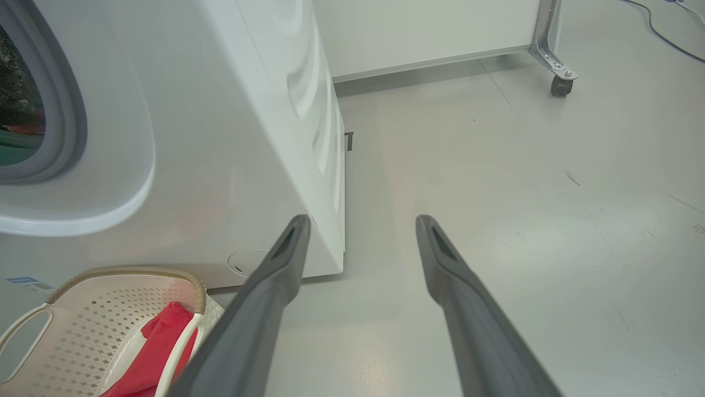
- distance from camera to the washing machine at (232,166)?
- 24.6 cm.
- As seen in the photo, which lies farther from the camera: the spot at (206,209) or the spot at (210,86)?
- My answer is the spot at (206,209).
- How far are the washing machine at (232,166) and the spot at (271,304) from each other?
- Roughly 20.6 cm.
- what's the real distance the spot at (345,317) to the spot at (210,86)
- Estimated: 34.8 cm.
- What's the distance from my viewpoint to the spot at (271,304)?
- The camera is 6.8 cm from the spot at (271,304).
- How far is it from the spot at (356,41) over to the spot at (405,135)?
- I'd say 29.3 cm.
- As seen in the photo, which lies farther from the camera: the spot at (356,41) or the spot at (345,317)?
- My answer is the spot at (356,41).
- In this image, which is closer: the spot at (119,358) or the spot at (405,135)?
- Should be the spot at (119,358).
